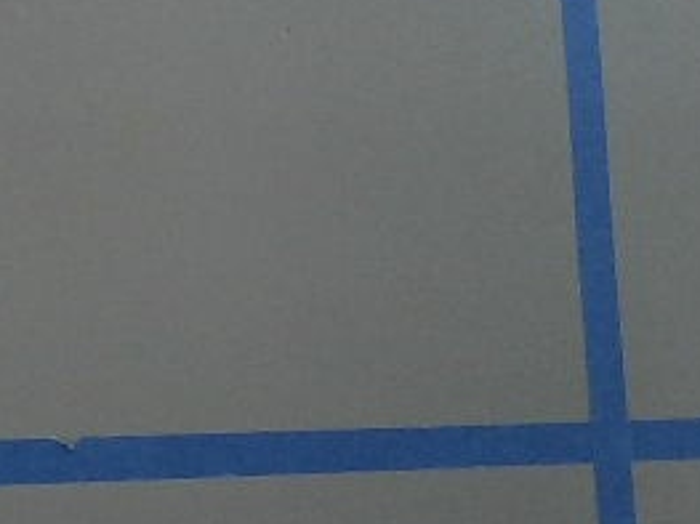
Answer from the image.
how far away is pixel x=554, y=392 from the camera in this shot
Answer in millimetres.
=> ~319 millimetres
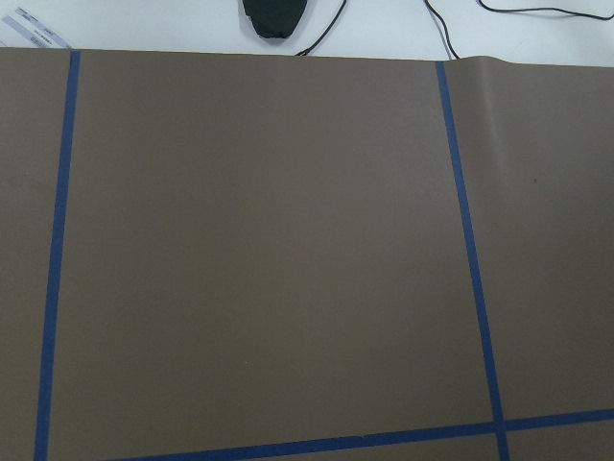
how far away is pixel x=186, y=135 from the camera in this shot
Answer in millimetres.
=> ~446 millimetres
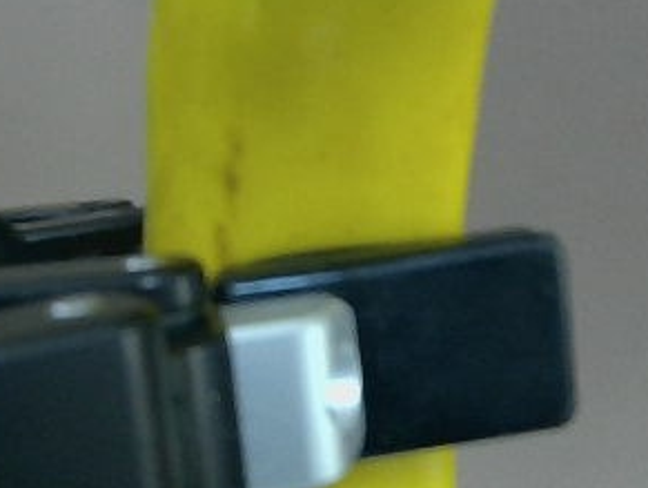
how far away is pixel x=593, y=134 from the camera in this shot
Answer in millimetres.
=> ~329 millimetres
